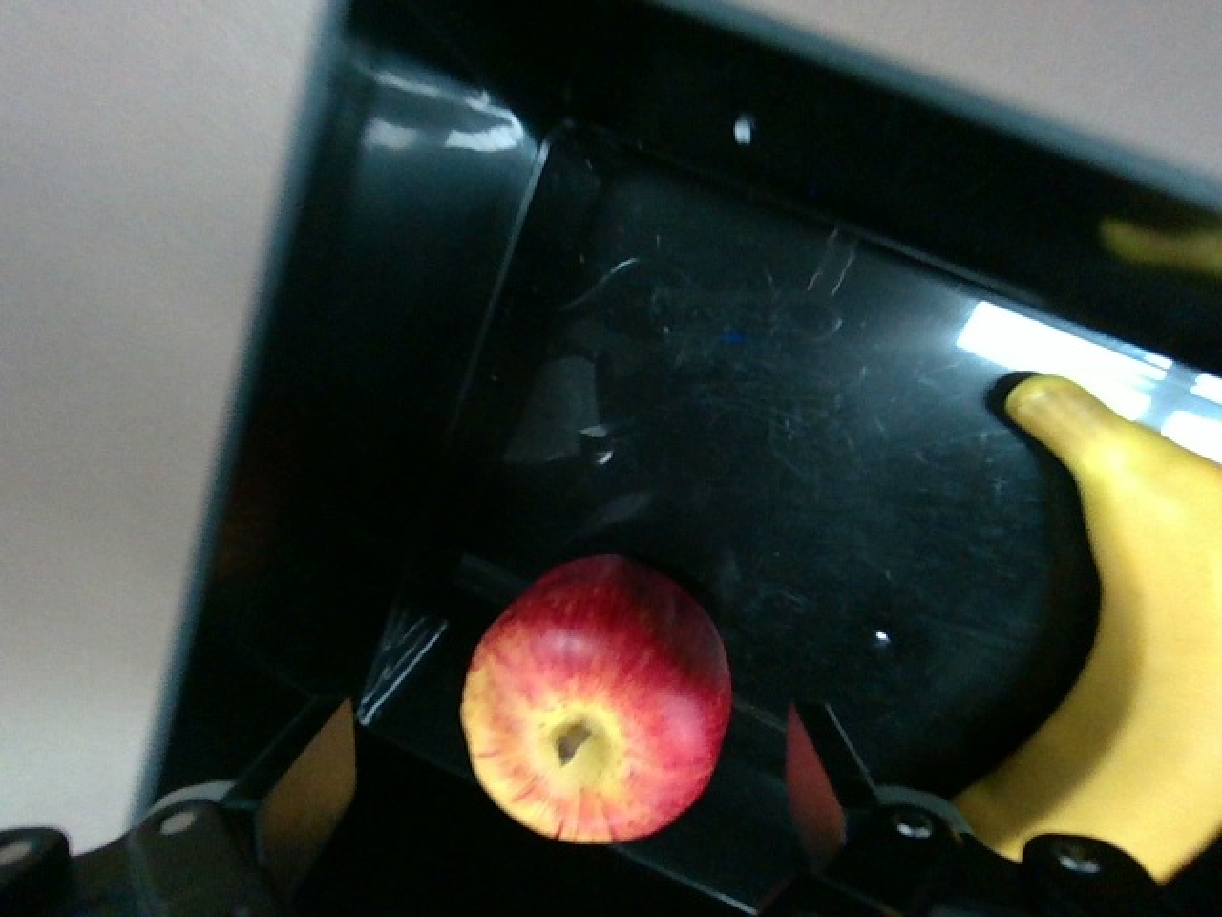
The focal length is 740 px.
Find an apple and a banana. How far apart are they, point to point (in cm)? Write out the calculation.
Apple: pixel (596, 692), depth ≈ 16.7 cm
Banana: pixel (1121, 768), depth ≈ 18.6 cm
Difference in the image plane ≈ 13.5 cm
Depth difference = 18.6 − 16.7 = 1.9 cm
Straight-line distance = √(difference in the image plane² + depth difference²) = √(13.5² + 1.9²) = 13.6 cm
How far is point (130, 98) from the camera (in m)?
0.24
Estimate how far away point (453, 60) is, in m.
0.15
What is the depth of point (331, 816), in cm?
14.0
